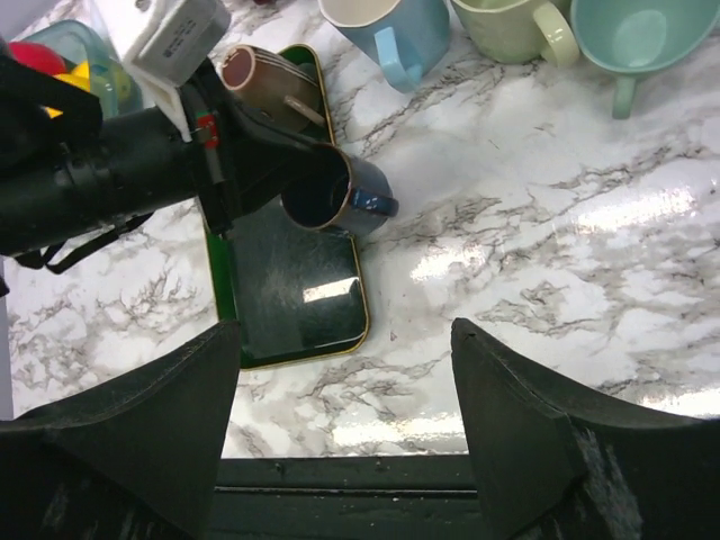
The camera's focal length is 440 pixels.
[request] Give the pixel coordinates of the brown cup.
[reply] (253,70)
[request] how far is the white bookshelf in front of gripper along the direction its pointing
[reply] I'd need a view that shows the white bookshelf, and this one doesn't.
